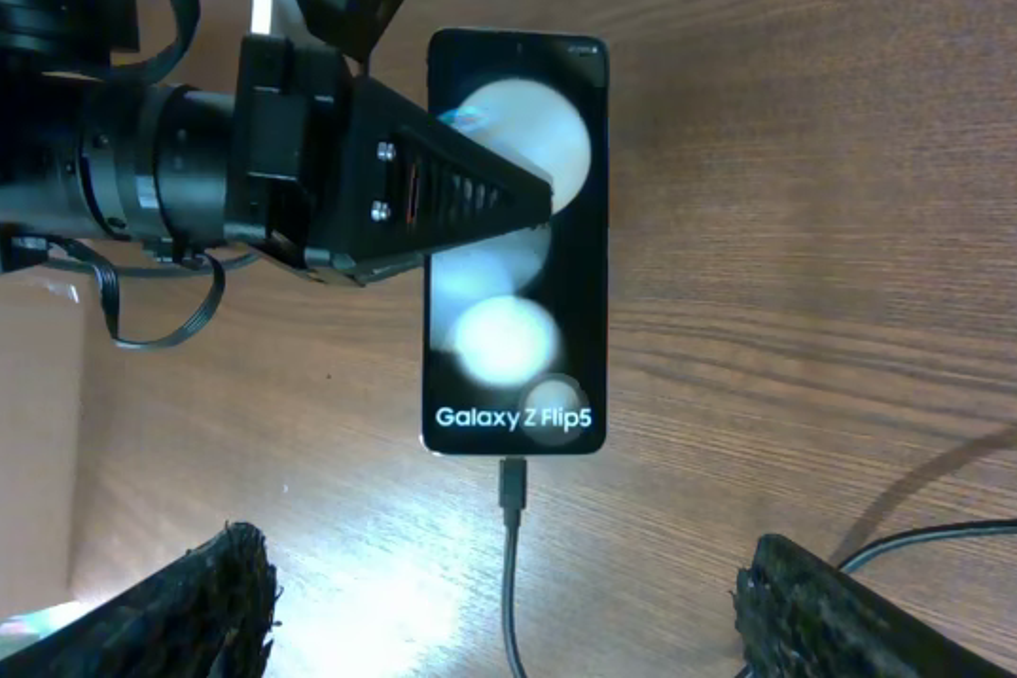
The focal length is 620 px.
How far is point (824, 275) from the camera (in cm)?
24.7
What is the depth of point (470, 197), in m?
0.223
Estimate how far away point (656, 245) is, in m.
0.294
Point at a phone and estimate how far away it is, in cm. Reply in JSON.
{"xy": [516, 82], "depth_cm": 23.8}
